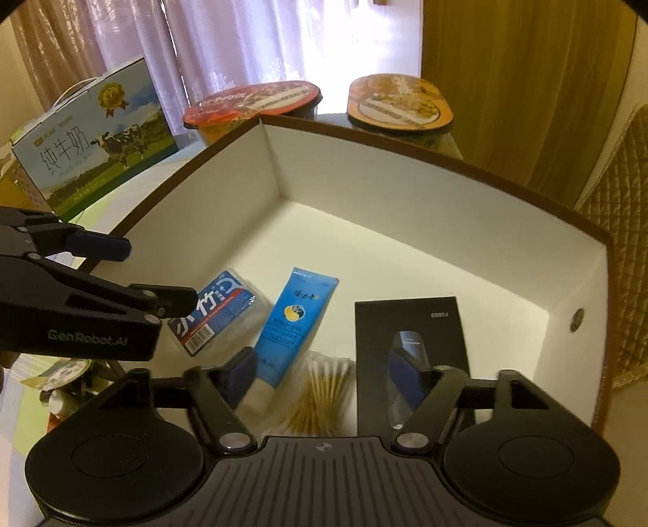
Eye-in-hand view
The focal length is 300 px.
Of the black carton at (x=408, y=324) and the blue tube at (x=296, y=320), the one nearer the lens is the black carton.
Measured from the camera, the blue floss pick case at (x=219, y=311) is 247 mm away.
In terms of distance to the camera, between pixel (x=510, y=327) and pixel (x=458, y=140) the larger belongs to pixel (x=458, y=140).
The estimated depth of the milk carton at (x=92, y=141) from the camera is 359 mm.
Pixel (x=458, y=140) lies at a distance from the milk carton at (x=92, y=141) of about 674 mm.
